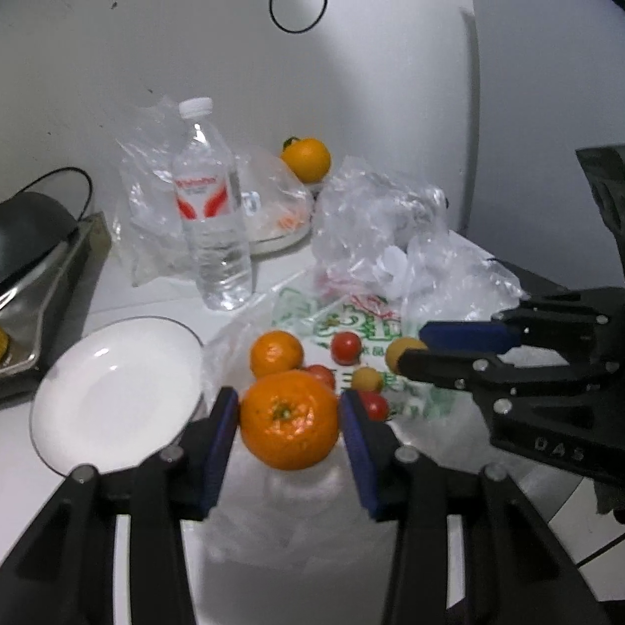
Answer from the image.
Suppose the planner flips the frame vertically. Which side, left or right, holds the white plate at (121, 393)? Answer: Left
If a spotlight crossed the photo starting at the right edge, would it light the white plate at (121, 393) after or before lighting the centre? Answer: After
